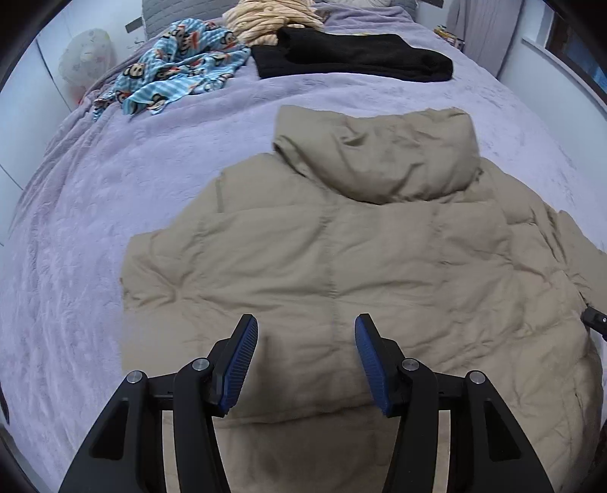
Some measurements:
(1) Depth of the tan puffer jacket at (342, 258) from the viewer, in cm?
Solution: 16.6 centimetres
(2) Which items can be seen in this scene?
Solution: The scene shows a tan puffer jacket, a bed with a lavender cover, a blue patterned cloth, a cream-coloured cloth, a black folded garment and black gripper fingers with blue pads.
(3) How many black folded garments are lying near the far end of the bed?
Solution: There is one black folded garment near the far end of the bed.
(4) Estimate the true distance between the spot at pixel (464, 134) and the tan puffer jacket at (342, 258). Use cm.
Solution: 20.6 centimetres
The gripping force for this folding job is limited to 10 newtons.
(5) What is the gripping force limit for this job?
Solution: The gripping force limit for this job is 10 newtons.
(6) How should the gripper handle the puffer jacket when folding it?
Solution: The gripper should pinch the fabric gently near an edge and move it slowly so that the jacket does not bunch up or snag.
